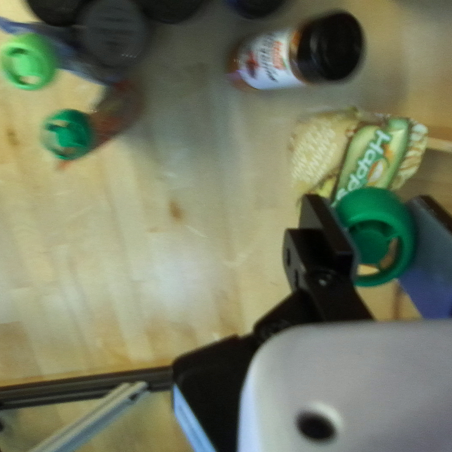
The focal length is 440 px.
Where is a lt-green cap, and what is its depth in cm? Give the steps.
Pixel: (28, 58)
Edges: (3, 74), (53, 49)
Size in pixels = √((53 − 3)² + (74 − 49)²) = 56 px
Actual size ≈ 3.3 cm
Distance = focal length × actual size / size in pixels = 440 × 3.3 / 56 = 25.9 cm
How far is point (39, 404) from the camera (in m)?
0.54
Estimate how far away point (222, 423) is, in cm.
9.0
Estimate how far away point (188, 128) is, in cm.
41.1
